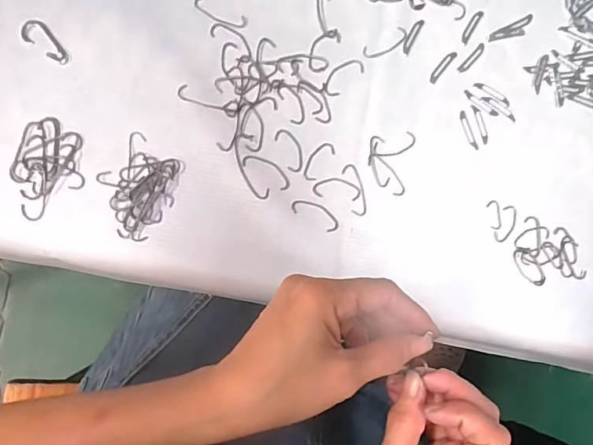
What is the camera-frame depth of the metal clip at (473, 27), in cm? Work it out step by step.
Edges: (481, 11), (462, 43)
Physical span parallel to the image plane: about 3.1 cm
Span in pixels = sqrt((481 - 462)^2 + (43 - 11)^2) = 37 px
Focal length: about 460 px
Distance = focal length * physical span / span in pixels = 460 * 3.1 / 37 = 38.5 cm
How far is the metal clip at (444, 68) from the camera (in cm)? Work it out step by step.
Edges: (455, 52), (430, 82)
Physical span parallel to the image plane: about 3.2 cm
Span in pixels = sqrt((455 - 430)^2 + (82 - 52)^2) = 39 px
Distance = focal length * physical span / span in pixels = 460 * 3.2 / 39 = 37.7 cm
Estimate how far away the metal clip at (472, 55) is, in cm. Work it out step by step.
Edges: (484, 45), (458, 72)
Physical span parallel to the image plane: about 3.1 cm
Span in pixels = sqrt((484 - 458)^2 + (72 - 45)^2) = 37 px
Distance = focal length * physical span / span in pixels = 460 * 3.1 / 37 = 38.5 cm
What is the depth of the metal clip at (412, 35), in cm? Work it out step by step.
Edges: (421, 20), (404, 54)
Physical span parallel to the image plane: about 3.1 cm
Span in pixels = sqrt((421 - 404)^2 + (54 - 20)^2) = 38 px
Distance = focal length * physical span / span in pixels = 460 * 3.1 / 38 = 37.5 cm
